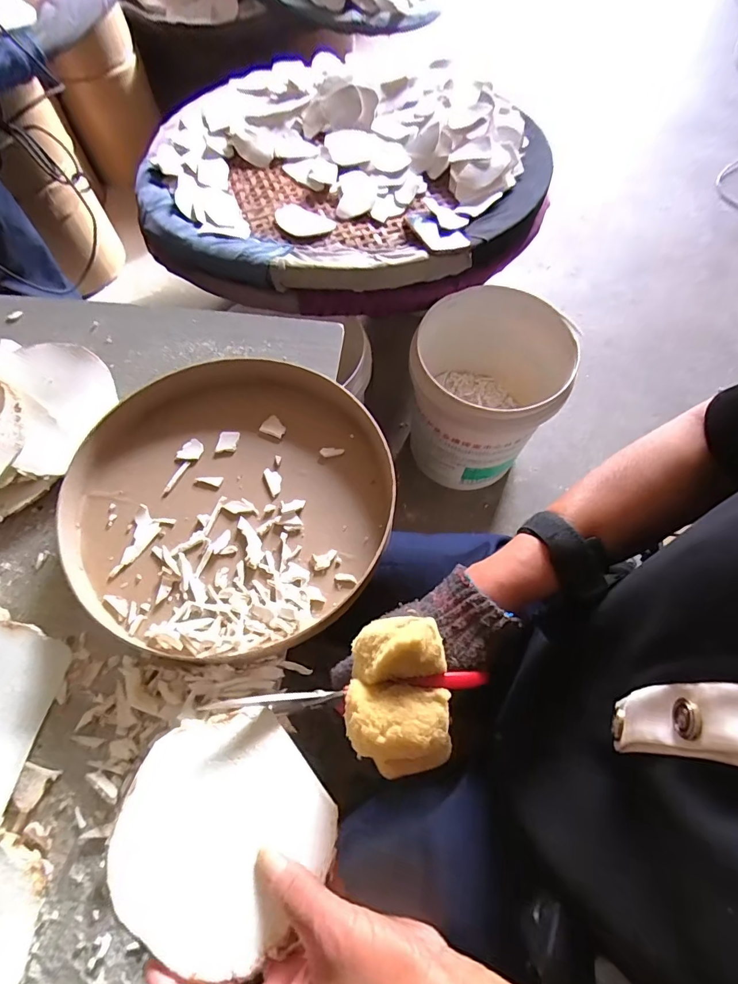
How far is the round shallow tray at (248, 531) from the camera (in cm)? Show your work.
Opposite edges: (56, 511), (394, 511)
True size ≈ 32.9 cm
Size in pixels = 394 - 56 = 338 px
Focal length ≈ 450 px
Distance = focal length · true size / size in pixels = 450 · 32.9 / 338 = 43.8 cm
